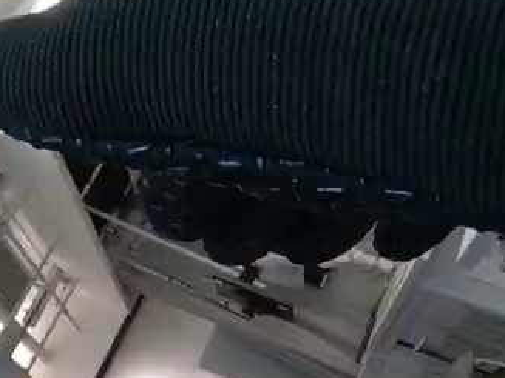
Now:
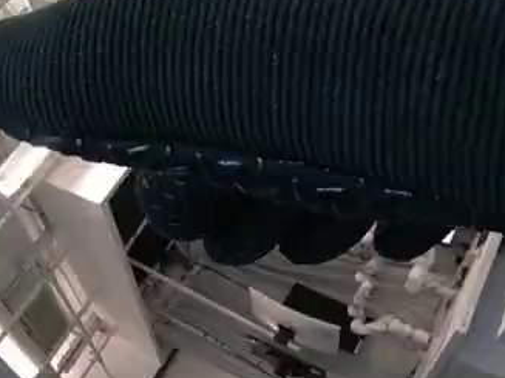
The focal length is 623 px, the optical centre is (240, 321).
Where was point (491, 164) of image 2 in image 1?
on the gripper
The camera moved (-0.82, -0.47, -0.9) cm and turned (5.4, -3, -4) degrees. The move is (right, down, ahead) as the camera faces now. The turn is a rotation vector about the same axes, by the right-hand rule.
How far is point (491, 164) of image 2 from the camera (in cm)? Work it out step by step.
Same point in image 1: it moves with the camera, so can't triangulate
Depth ≈ 6.8 cm
